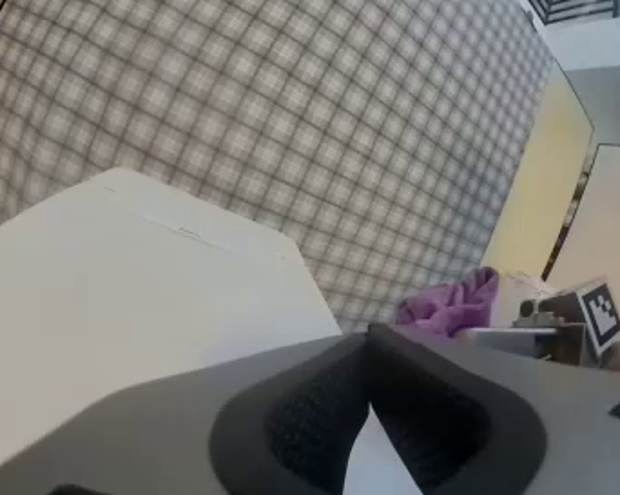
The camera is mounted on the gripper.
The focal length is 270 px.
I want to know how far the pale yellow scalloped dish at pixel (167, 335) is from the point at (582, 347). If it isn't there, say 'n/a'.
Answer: n/a
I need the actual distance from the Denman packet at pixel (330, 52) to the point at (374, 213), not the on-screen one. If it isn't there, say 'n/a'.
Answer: n/a
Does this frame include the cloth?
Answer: Yep
